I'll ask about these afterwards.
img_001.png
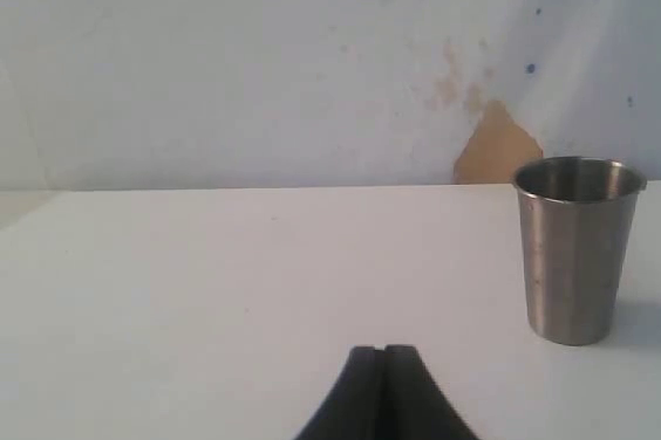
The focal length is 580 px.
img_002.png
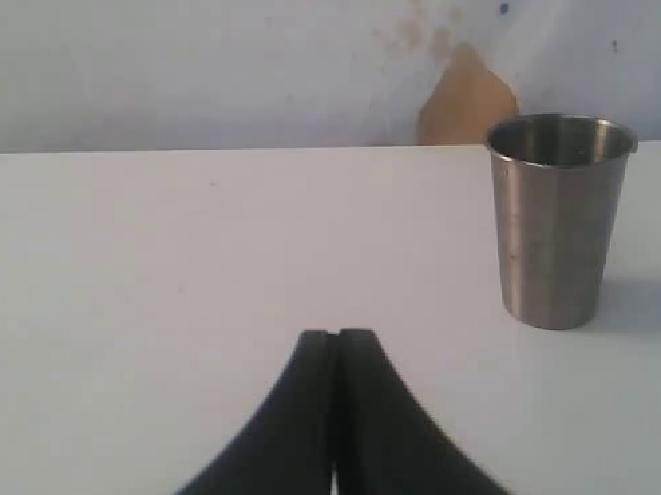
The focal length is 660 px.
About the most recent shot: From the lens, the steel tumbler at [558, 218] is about 38.7 centimeters away.
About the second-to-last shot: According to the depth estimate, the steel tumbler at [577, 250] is 38.9 centimeters from the camera.
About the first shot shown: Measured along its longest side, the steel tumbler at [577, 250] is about 14.0 centimeters.
